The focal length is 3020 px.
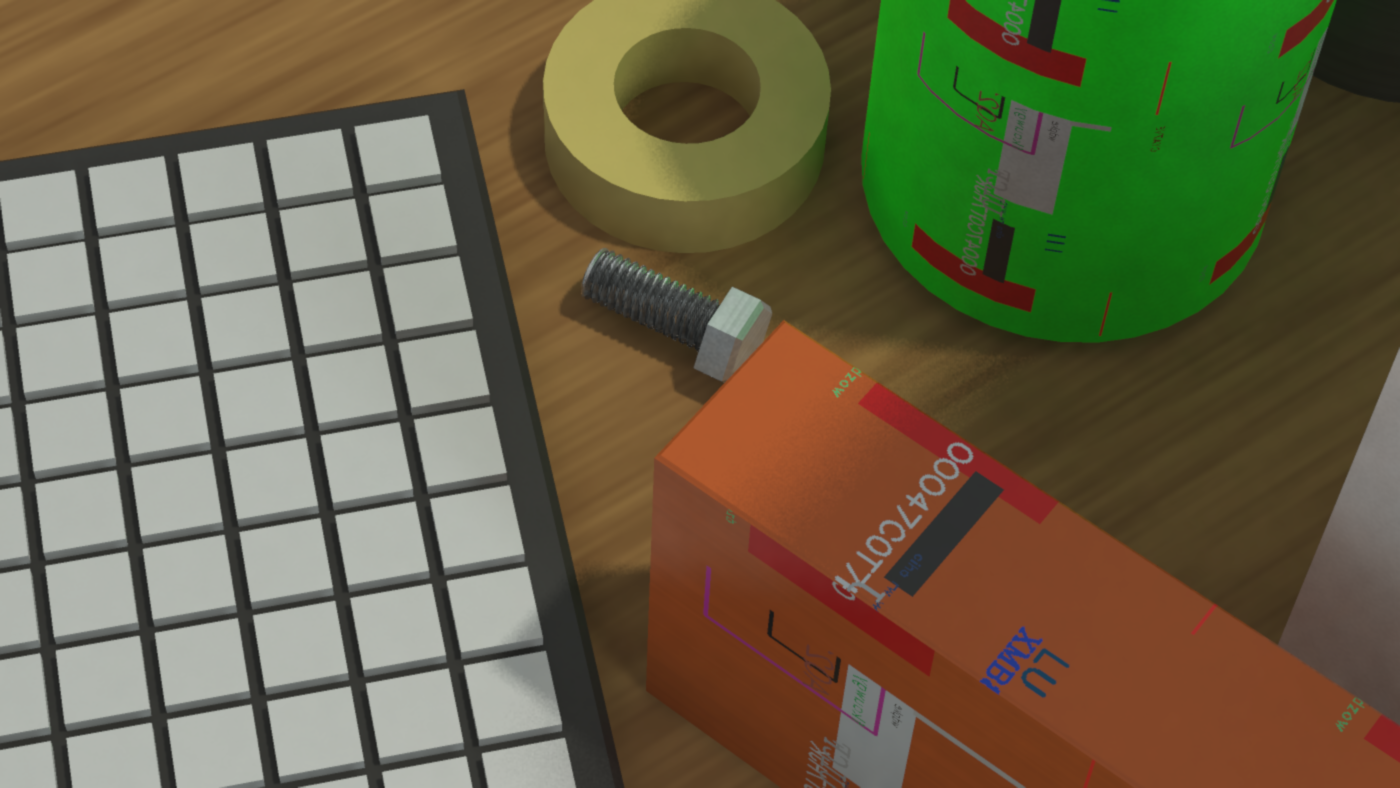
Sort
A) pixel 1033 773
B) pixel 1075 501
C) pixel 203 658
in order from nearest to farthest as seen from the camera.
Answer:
pixel 1033 773, pixel 203 658, pixel 1075 501

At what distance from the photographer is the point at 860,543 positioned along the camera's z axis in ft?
1.687

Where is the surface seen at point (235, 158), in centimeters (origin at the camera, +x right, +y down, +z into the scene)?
(-9.9, -5.0, 64.5)

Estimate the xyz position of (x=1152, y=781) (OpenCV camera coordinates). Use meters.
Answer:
(0.074, 0.063, 0.492)

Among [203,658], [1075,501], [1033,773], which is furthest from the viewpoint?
[1075,501]

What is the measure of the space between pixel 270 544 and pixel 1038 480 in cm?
15.9

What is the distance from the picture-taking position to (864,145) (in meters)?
0.656

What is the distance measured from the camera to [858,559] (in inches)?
20.18

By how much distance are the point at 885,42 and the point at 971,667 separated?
0.162 meters

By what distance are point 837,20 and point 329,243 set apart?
0.444ft

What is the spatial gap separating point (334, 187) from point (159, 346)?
5.3cm

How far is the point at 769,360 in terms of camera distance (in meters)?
0.534

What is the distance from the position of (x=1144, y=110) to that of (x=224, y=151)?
0.655ft

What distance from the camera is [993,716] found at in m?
0.507

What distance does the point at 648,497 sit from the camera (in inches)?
24.50

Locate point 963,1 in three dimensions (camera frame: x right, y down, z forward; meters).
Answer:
(0.050, -0.074, 0.569)

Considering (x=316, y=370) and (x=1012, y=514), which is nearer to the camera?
(x=1012, y=514)

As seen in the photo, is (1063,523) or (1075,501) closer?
(1063,523)

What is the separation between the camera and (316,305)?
0.625 m

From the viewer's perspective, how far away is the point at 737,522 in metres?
0.519

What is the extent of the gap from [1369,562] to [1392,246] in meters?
0.147

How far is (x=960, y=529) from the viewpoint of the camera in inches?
20.33
